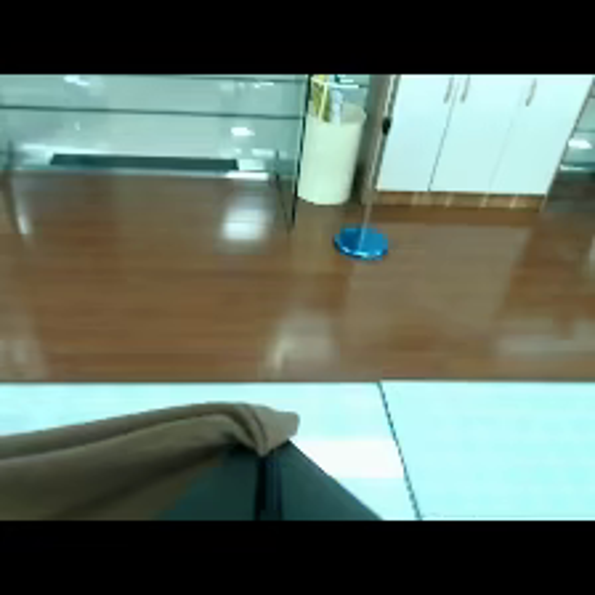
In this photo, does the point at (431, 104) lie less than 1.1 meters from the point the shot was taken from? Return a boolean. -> False
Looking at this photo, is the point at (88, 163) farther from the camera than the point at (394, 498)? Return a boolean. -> True
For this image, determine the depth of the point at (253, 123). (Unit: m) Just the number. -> 2.21
